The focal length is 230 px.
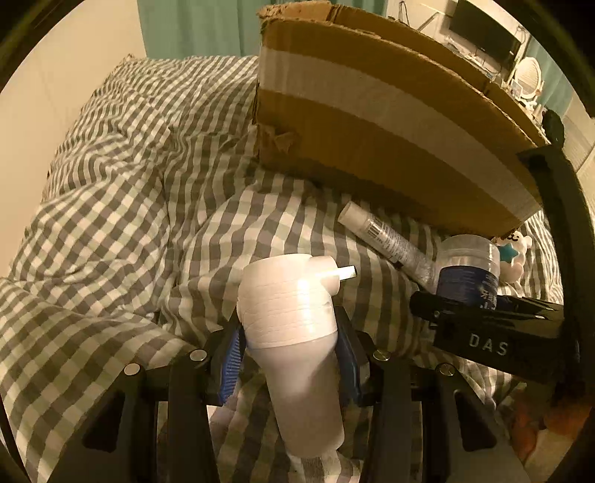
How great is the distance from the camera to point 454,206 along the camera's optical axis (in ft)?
0.545

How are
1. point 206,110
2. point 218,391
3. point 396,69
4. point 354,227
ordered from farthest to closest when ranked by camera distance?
point 206,110 > point 354,227 > point 396,69 > point 218,391

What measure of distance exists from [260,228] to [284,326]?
85mm

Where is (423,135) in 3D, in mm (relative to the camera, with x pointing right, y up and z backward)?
(88, 78, -118)

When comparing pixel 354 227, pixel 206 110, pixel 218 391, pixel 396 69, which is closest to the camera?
pixel 218 391

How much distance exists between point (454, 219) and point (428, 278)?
0.232 feet

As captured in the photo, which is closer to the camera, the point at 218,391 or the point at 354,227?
the point at 218,391

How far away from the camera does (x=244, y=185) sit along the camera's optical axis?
187mm

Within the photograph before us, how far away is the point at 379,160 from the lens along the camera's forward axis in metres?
0.153

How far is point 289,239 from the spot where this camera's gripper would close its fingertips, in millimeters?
53

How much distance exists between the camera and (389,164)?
153 millimetres

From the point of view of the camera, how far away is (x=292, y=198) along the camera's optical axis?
181 mm

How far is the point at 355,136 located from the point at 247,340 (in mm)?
143

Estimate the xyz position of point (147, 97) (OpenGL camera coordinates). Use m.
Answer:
(-0.230, 0.251, -0.250)

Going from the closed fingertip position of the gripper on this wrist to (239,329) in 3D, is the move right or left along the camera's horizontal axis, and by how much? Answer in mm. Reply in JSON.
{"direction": "left", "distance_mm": 23}

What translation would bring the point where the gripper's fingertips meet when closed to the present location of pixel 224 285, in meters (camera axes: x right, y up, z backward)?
(-0.043, 0.014, -0.016)

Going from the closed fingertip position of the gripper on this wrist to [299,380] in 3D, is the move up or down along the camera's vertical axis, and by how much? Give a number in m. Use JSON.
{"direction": "down", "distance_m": 0.023}

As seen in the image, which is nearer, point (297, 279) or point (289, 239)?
point (297, 279)

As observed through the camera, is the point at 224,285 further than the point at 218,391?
Yes

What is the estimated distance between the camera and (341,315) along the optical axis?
0.107m

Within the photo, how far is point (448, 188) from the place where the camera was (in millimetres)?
150

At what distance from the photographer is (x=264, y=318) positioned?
9.4 cm

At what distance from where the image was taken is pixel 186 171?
20.7 centimetres

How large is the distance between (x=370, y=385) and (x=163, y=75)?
531mm

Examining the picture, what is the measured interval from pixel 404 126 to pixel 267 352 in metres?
0.152

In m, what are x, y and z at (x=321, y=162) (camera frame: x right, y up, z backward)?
(0.025, 0.073, -0.173)

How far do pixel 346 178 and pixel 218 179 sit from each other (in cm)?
11.3
